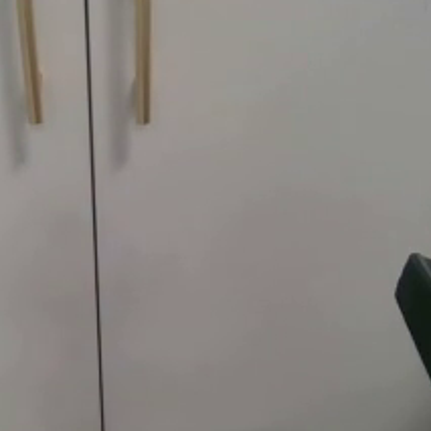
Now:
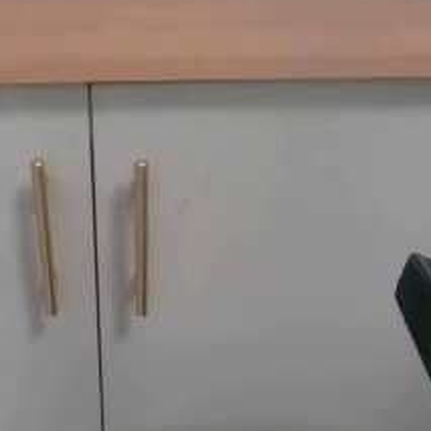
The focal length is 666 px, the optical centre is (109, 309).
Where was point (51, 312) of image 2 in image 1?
[35, 121]
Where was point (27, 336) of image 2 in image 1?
[8, 167]
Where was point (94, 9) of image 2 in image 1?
out of view
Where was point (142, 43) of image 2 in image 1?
out of view
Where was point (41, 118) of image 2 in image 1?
out of view
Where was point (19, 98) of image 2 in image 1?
out of view
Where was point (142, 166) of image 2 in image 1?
out of view
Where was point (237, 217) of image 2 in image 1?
out of view
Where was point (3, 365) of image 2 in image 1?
out of view
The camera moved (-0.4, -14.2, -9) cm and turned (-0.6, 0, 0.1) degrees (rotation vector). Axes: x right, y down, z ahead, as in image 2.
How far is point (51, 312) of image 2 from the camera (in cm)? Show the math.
Same point in image 1: (35, 121)
Lens distortion: small
With the camera's turn undone = (35, 121) rotated by (0.6, 0, -0.1) degrees = (34, 114)
Shift in y = 114 − 312 = -198 px
Pixels from centre = 114 − 309 = -195 px
Depth = (focal length × move down − pixels from centre × move ahead) ÷ shift = (666 × (-14.2) − (-195) × (-9)) ÷ (-198) = (-9457.2 − 1755) ÷ (-198) = -11212.2 ÷ (-198) = 56.6 cm
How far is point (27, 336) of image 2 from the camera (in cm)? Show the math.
Same point in image 1: (8, 167)
Lens distortion: small
With the camera's turn undone = (8, 167) rotated by (0.6, 0, -0.1) degrees = (8, 160)
Shift in y = 160 − 336 = -176 px
Pixels from centre = 160 − 309 = -149 px
Depth = (focal length × move down − pixels from centre × move ahead) ÷ shift = (666 × (-14.2) − (-149) × (-9)) ÷ (-176) = (-9457.2 − 1341) ÷ (-176) = -10798.2 ÷ (-176) = 61.4 cm
